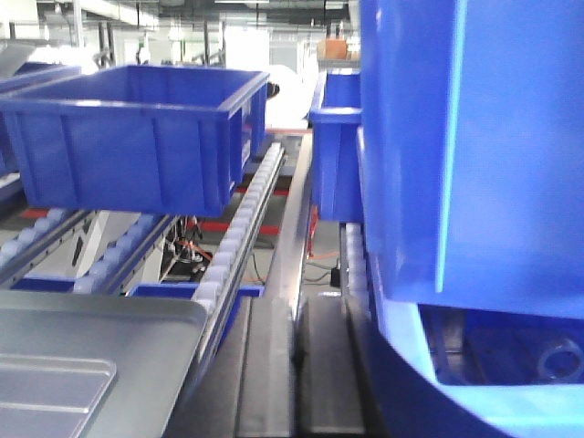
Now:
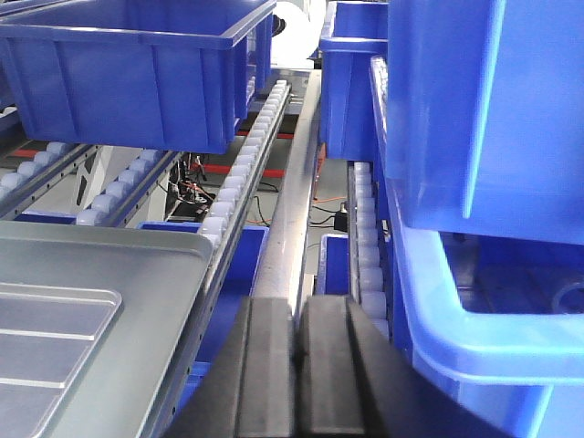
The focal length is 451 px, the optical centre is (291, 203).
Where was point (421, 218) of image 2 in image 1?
[399, 291]
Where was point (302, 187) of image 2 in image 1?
[295, 250]
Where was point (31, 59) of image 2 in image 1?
[37, 132]
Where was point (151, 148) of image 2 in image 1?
[148, 213]
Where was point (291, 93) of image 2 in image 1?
[285, 155]
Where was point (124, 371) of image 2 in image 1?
out of view
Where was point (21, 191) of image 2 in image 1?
[21, 257]
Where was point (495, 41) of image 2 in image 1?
[451, 139]
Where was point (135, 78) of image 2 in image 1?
[135, 148]
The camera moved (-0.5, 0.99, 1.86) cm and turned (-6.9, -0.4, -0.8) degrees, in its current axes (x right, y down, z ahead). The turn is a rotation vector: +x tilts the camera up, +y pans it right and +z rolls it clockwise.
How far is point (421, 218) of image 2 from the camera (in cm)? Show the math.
In image 1: (399, 291)
Lens distortion: small
Corrected for the turn = (399, 291) rotated by (6.9, 0.4, 0.8) degrees = (400, 237)
Parallax in x = 400 − 421 = -21 px
Pixels from centre = 400 − 291 = 109 px
Depth = (focal length × move right − pixels from centre × move ahead) ÷ parallax = (451 × (-0.5) − 109 × 1.86) ÷ (-21) = (-225.5 − 202.74) ÷ (-21) = -428.24 ÷ (-21) = 20.4 cm
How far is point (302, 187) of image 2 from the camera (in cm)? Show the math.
In image 1: (295, 250)
Lens distortion: small
Corrected for the turn = (295, 250) rotated by (6.9, 0.4, 0.8) degrees = (298, 196)
Parallax in y = 196 − 187 = 9 px, too small to triangulate
Depth by eye ≈ 56.6 cm
